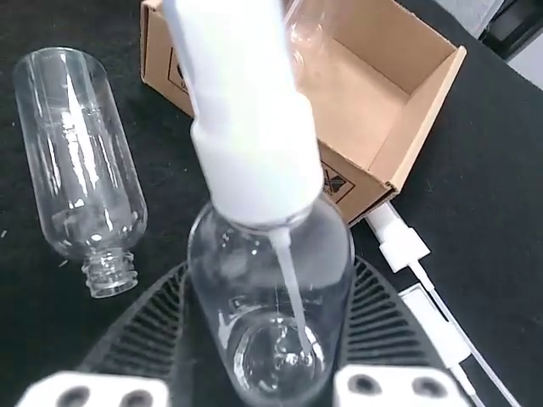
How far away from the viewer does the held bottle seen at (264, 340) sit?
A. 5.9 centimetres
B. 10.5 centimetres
B
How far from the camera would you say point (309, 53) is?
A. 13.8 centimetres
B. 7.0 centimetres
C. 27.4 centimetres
C
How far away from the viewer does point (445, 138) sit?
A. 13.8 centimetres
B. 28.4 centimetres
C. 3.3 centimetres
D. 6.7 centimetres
B
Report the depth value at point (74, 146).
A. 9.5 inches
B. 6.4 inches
B
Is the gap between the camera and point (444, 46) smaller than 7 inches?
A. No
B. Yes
A
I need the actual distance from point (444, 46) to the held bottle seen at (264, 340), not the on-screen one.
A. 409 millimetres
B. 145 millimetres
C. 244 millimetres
C
